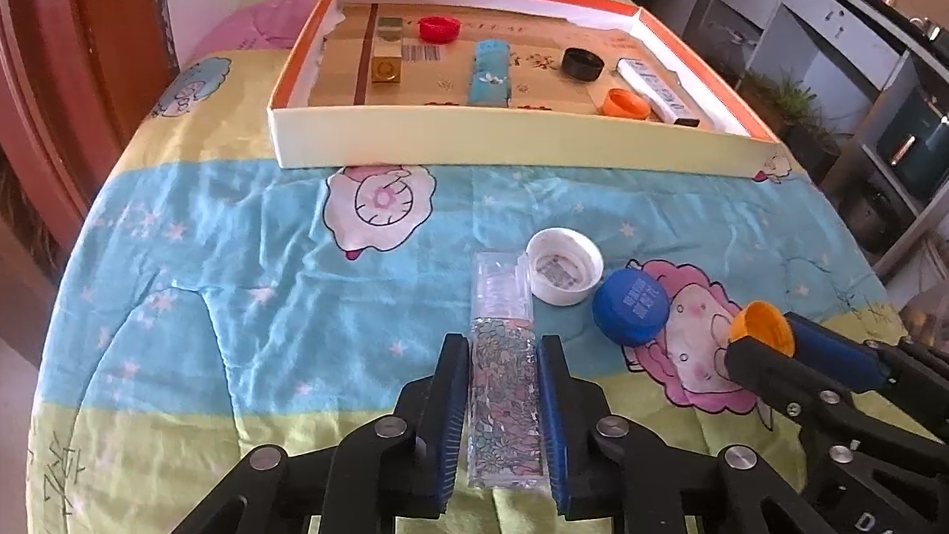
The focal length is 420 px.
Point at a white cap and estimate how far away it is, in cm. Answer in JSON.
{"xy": [563, 258], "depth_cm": 16.5}
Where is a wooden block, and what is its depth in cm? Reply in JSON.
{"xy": [387, 55], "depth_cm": 22.3}
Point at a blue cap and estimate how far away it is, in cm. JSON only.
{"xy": [631, 307], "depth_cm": 15.0}
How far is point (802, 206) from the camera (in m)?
0.253
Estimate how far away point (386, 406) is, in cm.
12.1
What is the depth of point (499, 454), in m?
0.096
